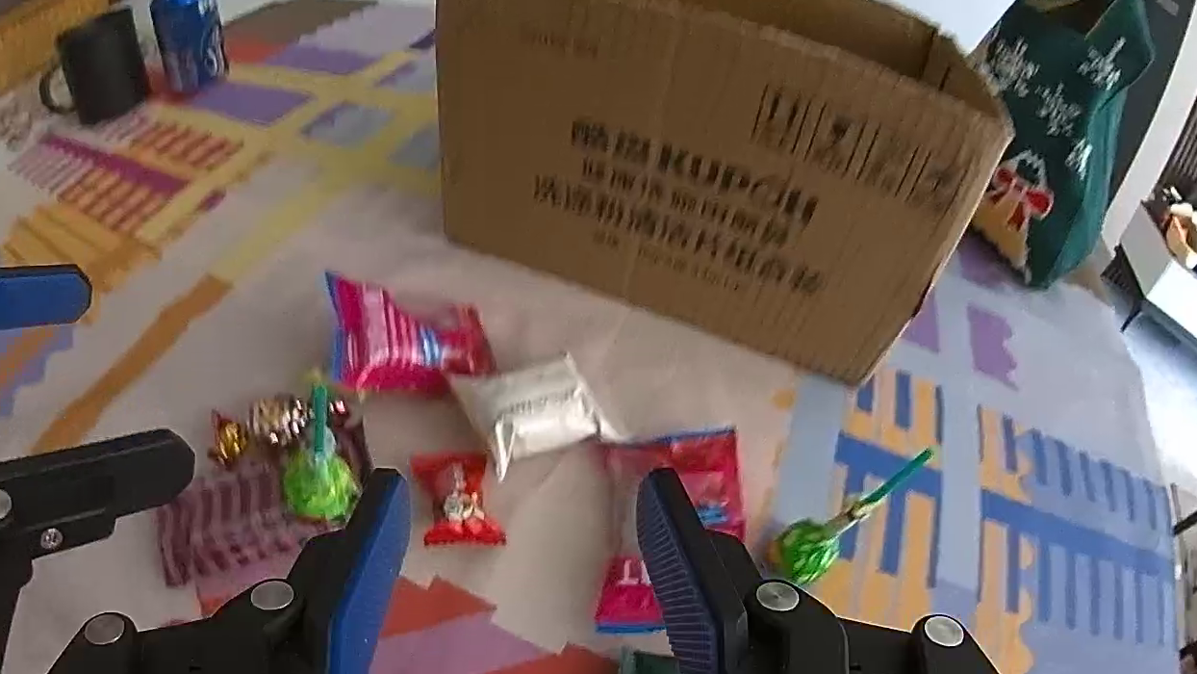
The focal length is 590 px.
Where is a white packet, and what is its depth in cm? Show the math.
Pixel: (537, 406)
Edge pixels: (476, 431), (590, 388)
Apparent size = √((590 - 476)² + (431 - 388)²) = 122 px
Real size ≈ 4.7 cm
Depth = focal length · real size / apparent size = 590 · 4.7 / 122 = 22.7 cm
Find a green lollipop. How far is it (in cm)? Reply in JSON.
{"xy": [318, 479], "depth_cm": 18.6}
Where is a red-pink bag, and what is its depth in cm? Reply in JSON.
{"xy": [714, 475], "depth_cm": 21.0}
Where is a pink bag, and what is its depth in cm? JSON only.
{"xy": [400, 339], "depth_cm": 22.5}
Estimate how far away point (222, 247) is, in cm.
30.8
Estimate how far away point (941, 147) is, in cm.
15.9
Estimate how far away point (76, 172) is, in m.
0.375
